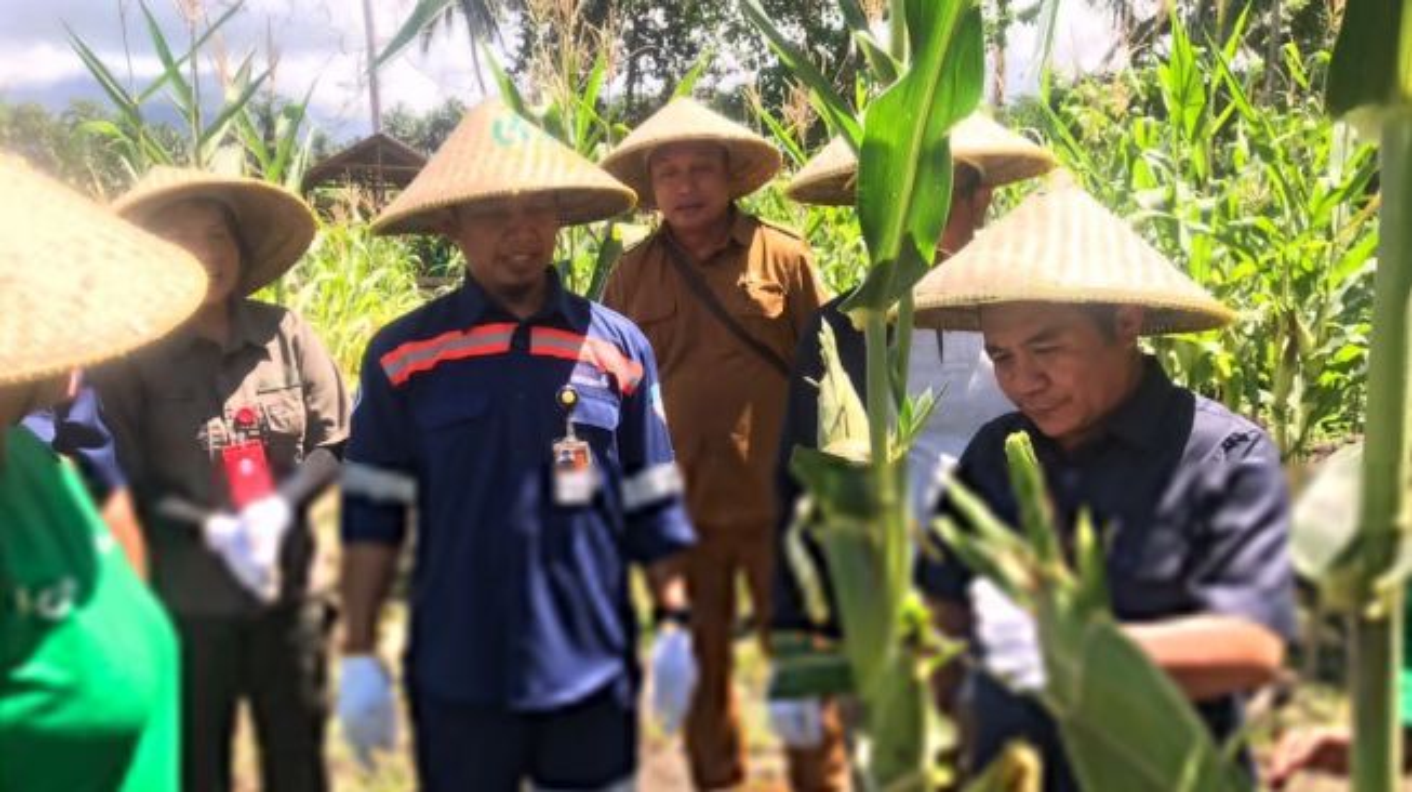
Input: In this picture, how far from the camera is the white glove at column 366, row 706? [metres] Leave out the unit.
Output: 2.97
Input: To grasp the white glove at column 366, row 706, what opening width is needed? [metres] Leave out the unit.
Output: 0.09
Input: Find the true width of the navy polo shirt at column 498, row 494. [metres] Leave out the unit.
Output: 0.56
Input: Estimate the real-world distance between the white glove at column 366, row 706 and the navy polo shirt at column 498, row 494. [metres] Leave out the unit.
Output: 0.41
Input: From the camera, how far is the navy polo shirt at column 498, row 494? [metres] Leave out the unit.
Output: 2.99
